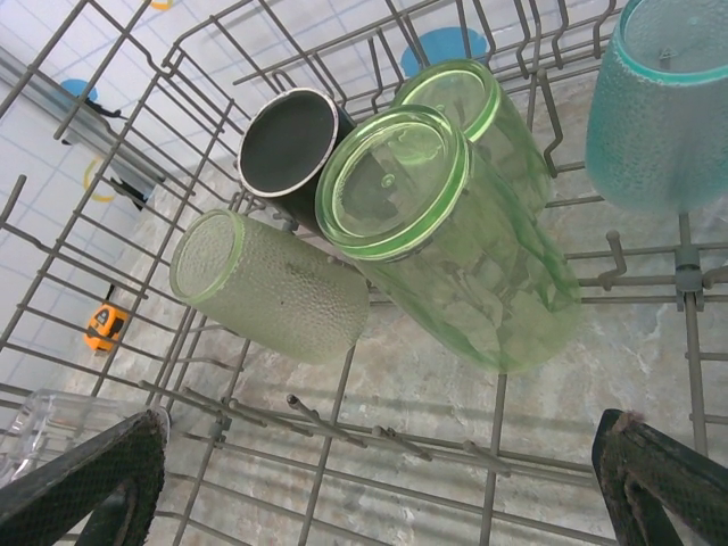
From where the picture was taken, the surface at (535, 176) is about 259 mm away.
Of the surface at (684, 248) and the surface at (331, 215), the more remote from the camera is the surface at (684, 248).
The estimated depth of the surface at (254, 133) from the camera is 302 mm.
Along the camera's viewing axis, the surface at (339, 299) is 289 mm out.
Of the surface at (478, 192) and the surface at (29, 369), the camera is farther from the surface at (29, 369).
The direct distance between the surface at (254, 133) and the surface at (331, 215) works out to 165 mm.
